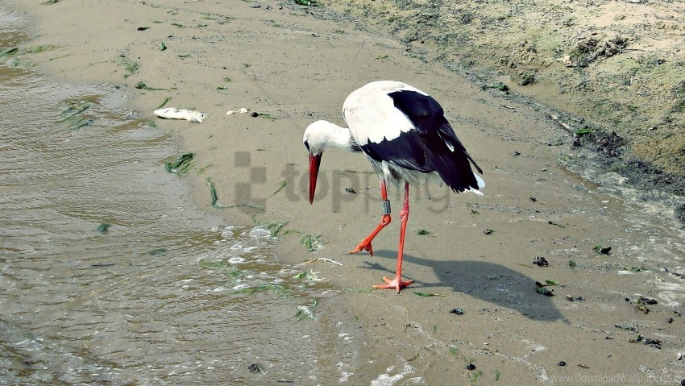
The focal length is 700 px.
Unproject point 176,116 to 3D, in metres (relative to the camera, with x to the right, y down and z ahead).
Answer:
(-1.59, -0.74, 6.69)

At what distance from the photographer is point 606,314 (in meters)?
4.25

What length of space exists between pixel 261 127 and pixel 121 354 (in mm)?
2784

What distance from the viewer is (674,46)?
700cm

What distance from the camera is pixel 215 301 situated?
4.55m

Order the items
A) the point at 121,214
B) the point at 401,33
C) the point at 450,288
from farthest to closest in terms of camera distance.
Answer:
the point at 401,33
the point at 121,214
the point at 450,288

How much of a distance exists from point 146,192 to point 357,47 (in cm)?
314

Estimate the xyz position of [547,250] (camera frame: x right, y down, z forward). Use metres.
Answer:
(1.44, 0.40, 4.88)

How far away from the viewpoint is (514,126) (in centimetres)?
647

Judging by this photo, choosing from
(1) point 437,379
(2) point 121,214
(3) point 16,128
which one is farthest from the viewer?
(3) point 16,128

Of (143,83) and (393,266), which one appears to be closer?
(393,266)

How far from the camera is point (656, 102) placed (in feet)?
21.2

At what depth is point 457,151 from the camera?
4555 mm

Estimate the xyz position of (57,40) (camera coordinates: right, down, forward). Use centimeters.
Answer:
(-343, -183, 839)

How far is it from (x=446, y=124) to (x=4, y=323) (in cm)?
314

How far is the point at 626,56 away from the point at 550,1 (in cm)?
150

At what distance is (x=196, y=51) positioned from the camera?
7727 mm

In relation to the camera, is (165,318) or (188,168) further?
(188,168)

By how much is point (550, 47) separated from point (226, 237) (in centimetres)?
425

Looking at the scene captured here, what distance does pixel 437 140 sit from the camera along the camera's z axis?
4590mm

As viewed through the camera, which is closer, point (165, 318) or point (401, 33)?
point (165, 318)

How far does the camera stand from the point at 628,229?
5117 millimetres

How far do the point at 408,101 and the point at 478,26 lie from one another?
379cm
